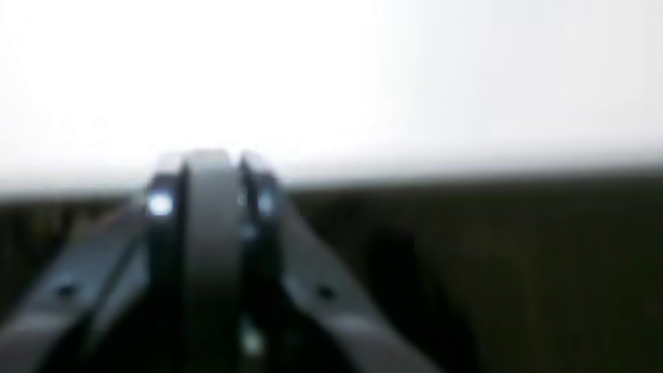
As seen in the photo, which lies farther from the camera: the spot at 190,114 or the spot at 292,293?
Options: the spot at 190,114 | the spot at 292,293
the spot at 190,114
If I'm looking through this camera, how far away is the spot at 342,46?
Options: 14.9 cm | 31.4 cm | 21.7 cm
21.7 cm
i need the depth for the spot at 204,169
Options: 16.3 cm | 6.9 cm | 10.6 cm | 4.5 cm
10.6 cm
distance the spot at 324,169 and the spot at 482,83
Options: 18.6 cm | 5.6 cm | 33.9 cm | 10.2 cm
5.6 cm
